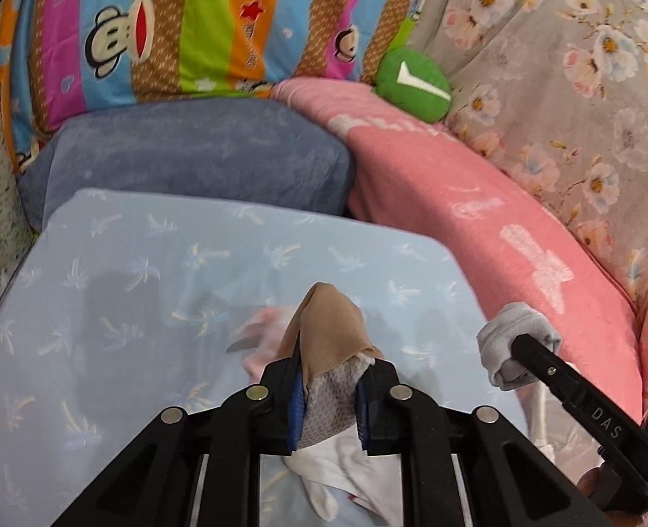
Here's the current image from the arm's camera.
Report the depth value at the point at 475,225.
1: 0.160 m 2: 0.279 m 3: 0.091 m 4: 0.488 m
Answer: 4: 0.488 m
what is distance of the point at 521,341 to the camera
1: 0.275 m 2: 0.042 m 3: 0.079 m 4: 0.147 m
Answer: 4: 0.147 m
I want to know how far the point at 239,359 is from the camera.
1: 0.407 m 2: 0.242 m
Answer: 2: 0.242 m
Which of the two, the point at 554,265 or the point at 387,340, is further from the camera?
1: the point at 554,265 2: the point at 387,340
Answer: 1: the point at 554,265
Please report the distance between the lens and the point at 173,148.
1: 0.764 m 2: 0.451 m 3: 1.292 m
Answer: 2: 0.451 m
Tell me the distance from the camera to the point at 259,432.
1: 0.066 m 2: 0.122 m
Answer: 1: 0.066 m
